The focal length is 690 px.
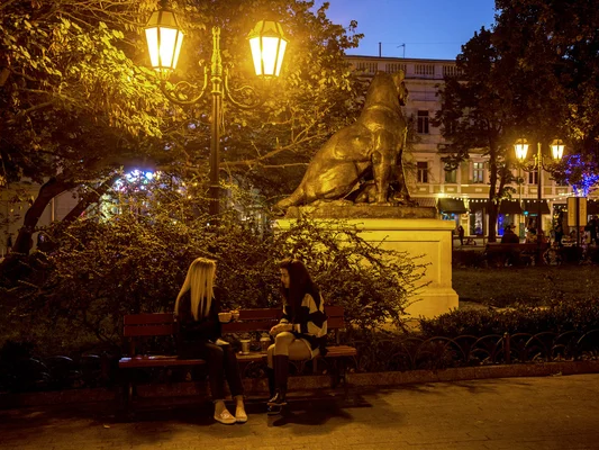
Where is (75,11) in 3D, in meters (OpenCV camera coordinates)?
(-3.71, -3.54, 11.42)

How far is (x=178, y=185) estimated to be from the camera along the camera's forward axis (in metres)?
9.50

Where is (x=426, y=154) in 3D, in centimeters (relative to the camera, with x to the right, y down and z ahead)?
(1036, -573, 5613)

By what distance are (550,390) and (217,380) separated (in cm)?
363

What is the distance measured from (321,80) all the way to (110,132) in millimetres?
5358

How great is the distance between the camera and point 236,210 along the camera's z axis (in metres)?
8.76

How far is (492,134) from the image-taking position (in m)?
40.6

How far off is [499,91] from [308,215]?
1812 cm

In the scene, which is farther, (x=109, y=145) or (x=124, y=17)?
(x=109, y=145)

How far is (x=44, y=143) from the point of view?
1623cm

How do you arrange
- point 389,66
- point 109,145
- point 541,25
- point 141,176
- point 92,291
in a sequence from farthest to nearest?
point 389,66, point 541,25, point 109,145, point 141,176, point 92,291

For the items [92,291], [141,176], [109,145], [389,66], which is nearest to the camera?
[92,291]

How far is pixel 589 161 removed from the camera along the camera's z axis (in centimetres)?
3187

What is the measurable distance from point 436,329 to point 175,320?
3.37 m

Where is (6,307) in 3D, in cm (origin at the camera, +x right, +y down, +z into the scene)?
(-633, 178, 1484)

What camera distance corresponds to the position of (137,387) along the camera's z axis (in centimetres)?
711

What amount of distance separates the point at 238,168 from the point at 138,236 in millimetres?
11989

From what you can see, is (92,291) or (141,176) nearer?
(92,291)

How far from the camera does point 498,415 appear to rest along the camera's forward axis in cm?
646

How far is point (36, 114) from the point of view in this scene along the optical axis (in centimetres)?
1553

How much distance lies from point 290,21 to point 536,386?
44.0 feet

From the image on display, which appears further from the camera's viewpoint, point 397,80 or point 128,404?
point 397,80

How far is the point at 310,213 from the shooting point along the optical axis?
1038cm
